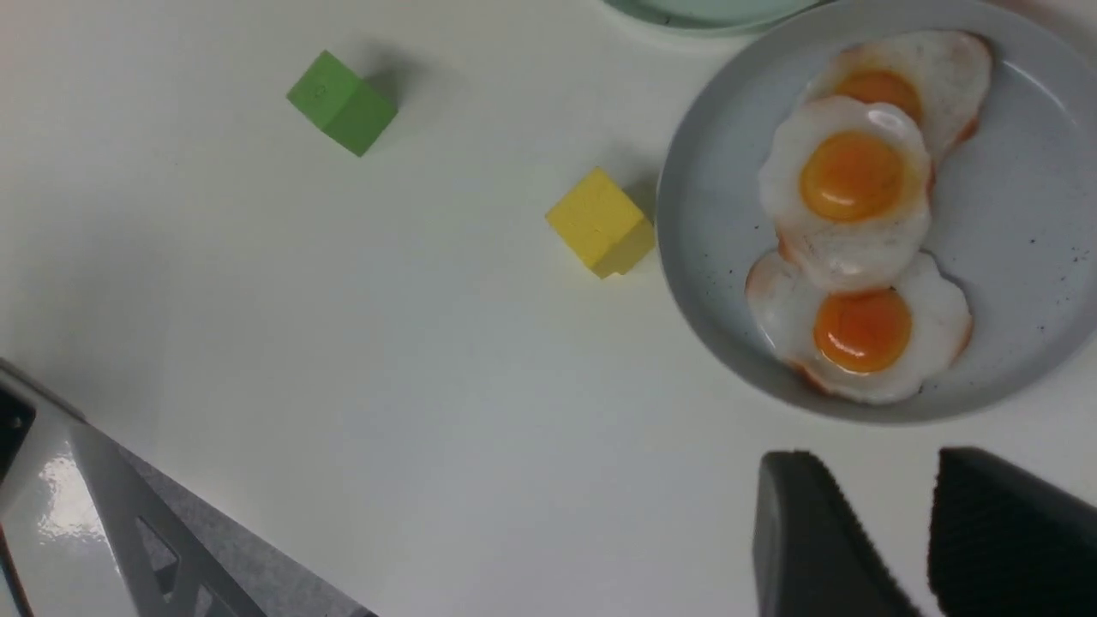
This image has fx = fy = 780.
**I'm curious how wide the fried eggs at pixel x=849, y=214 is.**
6.7 centimetres wide.

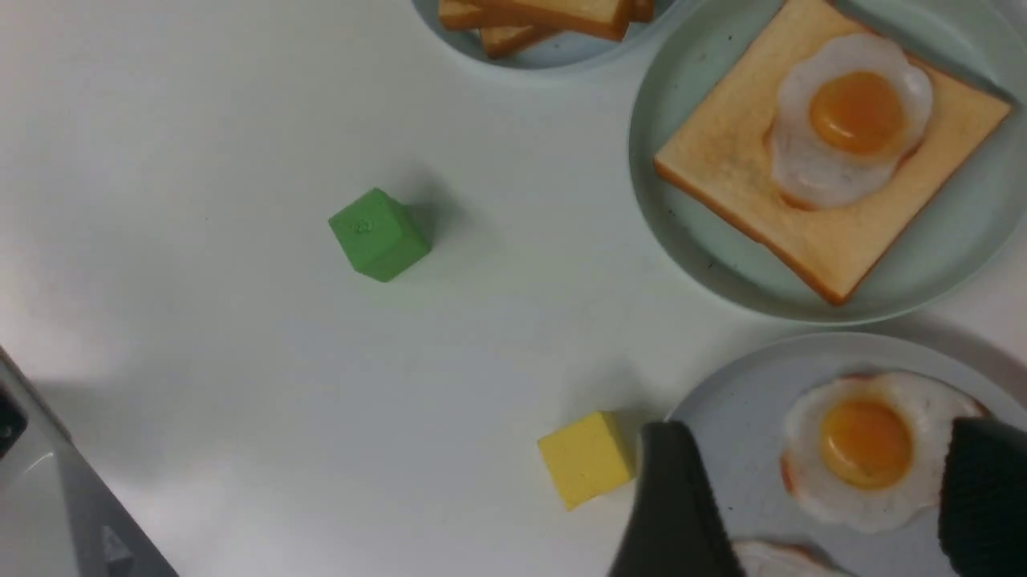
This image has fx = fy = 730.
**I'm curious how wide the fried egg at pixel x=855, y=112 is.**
8.6 centimetres wide.

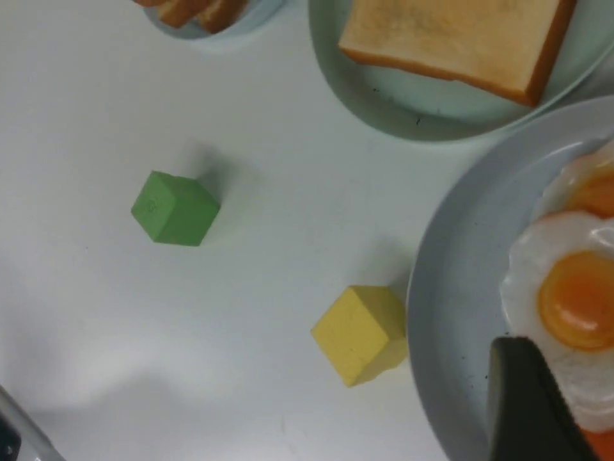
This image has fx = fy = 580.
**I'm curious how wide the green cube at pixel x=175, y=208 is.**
4.9 centimetres wide.

